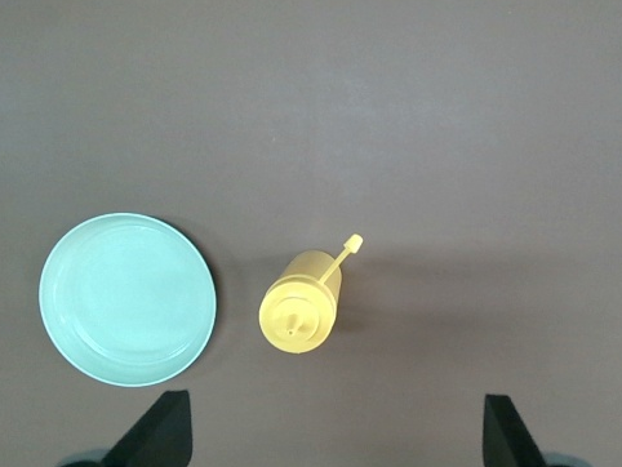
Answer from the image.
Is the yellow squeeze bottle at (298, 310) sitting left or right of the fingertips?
left
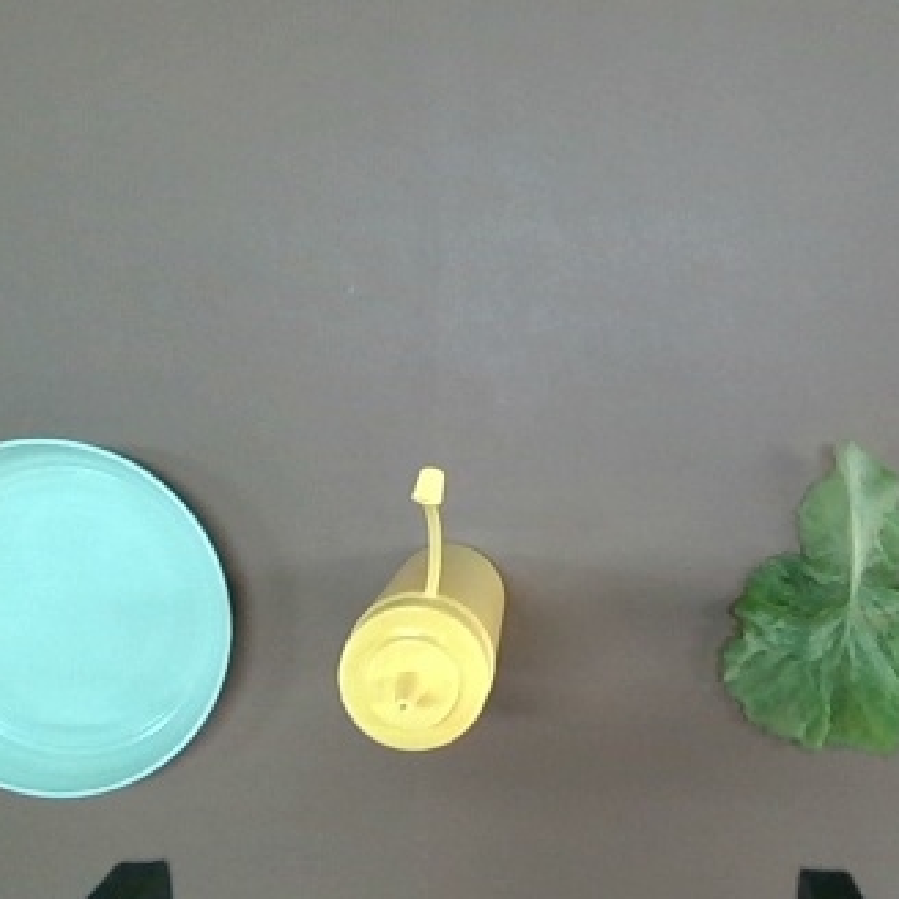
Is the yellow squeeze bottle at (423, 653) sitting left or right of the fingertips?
left
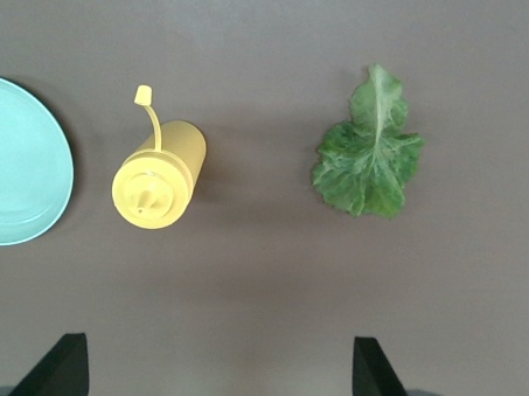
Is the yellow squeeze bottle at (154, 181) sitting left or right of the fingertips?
left
